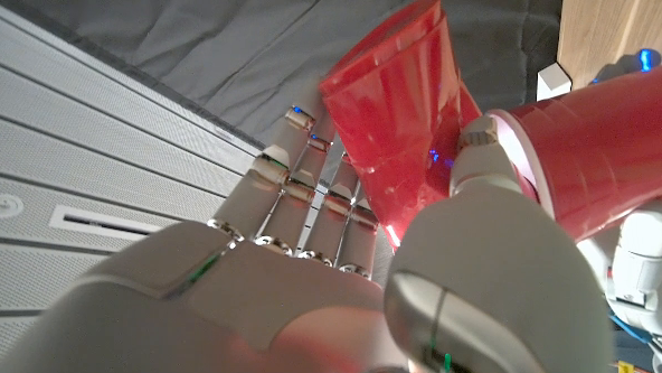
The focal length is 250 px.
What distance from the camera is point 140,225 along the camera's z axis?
107.7 cm

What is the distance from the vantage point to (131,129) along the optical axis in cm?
101.3

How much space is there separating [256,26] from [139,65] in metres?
0.276

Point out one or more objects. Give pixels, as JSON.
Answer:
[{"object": "tilted cup", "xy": [400, 120]}]

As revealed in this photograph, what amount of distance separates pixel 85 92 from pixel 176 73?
56.1 centimetres

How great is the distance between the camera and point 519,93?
77.7 cm

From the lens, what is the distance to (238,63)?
23.23 inches

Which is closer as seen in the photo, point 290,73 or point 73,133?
point 290,73

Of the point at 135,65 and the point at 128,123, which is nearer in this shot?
the point at 135,65

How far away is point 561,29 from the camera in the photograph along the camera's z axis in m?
0.568

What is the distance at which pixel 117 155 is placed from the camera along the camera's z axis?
3.268ft

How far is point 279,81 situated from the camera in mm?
640

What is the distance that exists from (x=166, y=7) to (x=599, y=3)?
0.774 m

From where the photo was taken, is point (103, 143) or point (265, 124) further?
point (103, 143)

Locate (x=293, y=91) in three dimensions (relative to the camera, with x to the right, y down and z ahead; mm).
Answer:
(-97, -230, 671)

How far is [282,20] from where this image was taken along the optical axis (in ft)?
1.711

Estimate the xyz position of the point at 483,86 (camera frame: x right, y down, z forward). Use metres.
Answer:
(0.458, -0.274, 0.733)

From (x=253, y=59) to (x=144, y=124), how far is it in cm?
72.0
